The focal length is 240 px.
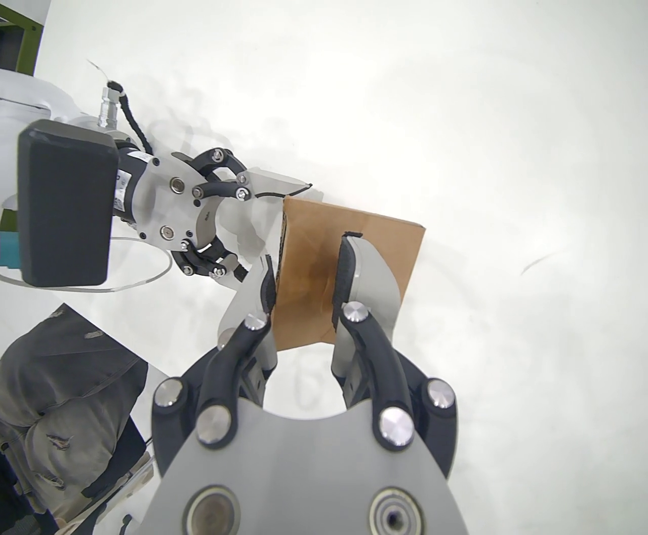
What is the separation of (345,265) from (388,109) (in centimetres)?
16.4

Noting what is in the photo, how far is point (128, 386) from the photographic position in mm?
579

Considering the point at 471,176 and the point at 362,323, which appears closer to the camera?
the point at 362,323

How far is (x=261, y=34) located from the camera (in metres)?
0.213

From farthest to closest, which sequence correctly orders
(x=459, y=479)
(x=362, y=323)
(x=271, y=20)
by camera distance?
(x=459, y=479)
(x=271, y=20)
(x=362, y=323)

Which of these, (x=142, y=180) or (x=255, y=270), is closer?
(x=255, y=270)

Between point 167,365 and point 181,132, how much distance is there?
0.289 m

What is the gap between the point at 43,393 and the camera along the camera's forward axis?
0.419 m

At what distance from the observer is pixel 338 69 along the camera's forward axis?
202mm

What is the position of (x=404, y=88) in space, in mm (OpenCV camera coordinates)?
(77, -141, 191)

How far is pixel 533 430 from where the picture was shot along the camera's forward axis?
0.206m

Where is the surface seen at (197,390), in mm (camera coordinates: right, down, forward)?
(-34, 39, 73)

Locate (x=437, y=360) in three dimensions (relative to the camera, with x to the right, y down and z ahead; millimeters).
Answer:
(118, 94, 222)

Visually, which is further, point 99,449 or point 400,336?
point 99,449

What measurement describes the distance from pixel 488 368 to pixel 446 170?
0.589 feet

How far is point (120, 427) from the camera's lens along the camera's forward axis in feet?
1.859

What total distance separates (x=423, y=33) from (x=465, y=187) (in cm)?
12.7

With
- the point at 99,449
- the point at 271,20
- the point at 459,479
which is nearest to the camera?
the point at 271,20

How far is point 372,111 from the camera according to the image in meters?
0.201

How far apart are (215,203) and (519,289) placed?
0.262 meters

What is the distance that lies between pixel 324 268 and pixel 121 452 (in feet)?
2.708

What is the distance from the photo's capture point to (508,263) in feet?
0.627

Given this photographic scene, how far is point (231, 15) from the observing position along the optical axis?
21.7 cm
